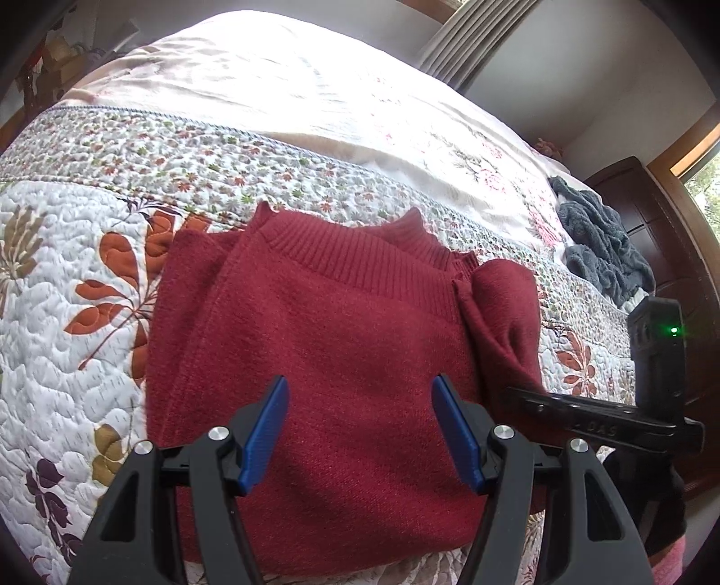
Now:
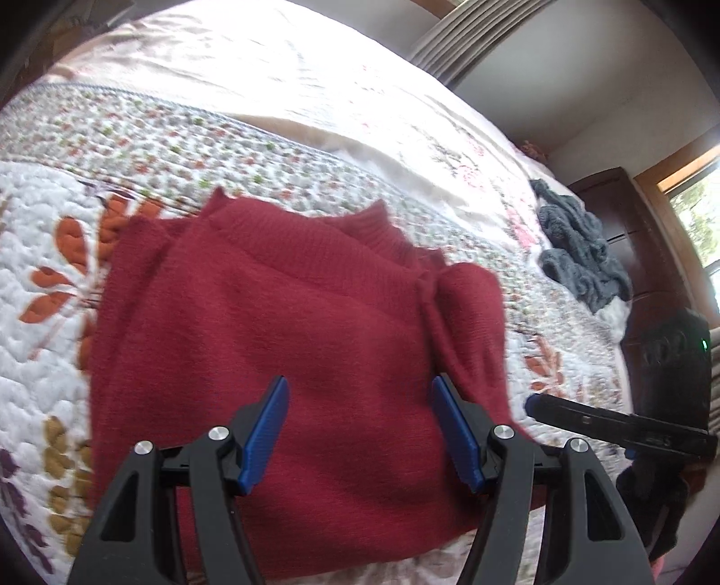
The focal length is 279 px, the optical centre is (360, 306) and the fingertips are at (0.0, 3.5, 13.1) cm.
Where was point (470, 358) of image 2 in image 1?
[509, 351]
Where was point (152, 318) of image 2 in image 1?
[214, 324]
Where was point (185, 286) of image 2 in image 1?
[243, 294]
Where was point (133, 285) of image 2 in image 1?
[189, 294]
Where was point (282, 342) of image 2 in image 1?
[338, 343]
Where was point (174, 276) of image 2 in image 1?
[231, 284]
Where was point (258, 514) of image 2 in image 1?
[319, 508]
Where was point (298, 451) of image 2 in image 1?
[356, 445]
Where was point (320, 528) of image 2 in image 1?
[381, 518]
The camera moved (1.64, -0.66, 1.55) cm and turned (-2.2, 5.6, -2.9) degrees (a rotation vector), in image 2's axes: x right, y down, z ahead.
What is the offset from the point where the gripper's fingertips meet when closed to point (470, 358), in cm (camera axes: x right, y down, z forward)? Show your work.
Same point in image 1: (509, 351)
Lens distortion: too large to triangulate
Estimated depth ≈ 22.7 cm
Right of the camera ≈ 9.6 cm
Down from the camera ≈ 4.5 cm
Offset = (right, down, depth) − fingertips = (9.6, 4.5, 22.7) − (0.0, 3.5, 13.1) = (9.6, 1.0, 9.6) cm
Between the fingers? no
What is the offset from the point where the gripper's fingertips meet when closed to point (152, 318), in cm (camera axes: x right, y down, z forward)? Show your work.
Same point in image 1: (214, 324)
Lens distortion: too large to triangulate
Estimated depth ≈ 13.3 cm
Right of the camera ≈ -12.5 cm
Down from the camera ≈ 0.7 cm
Offset = (right, down, depth) − fingertips = (-12.5, 0.7, 13.3) − (0.0, 3.5, 13.1) = (-12.5, -2.8, 0.2) cm
Between the fingers? no
